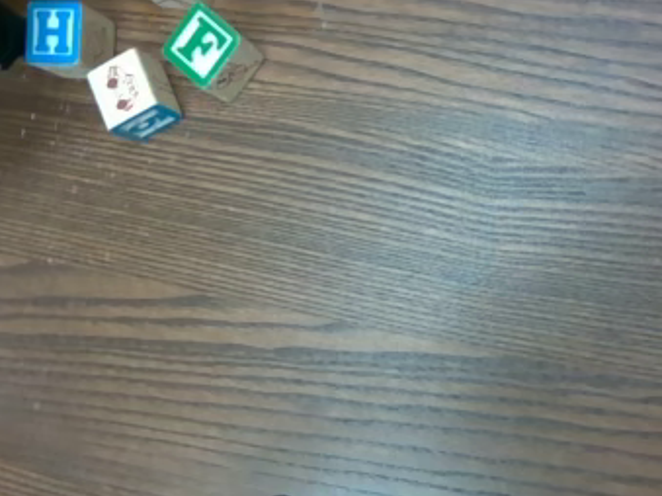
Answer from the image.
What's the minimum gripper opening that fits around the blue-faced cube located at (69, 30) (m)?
Roughly 0.042 m
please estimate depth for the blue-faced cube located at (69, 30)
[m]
Roughly 0.299 m
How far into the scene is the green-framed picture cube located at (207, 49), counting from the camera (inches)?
Roughly 11.5 in
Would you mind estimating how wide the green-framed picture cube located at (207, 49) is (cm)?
Roughly 4.0 cm
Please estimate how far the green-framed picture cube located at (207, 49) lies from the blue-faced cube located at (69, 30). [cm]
Roughly 6.9 cm
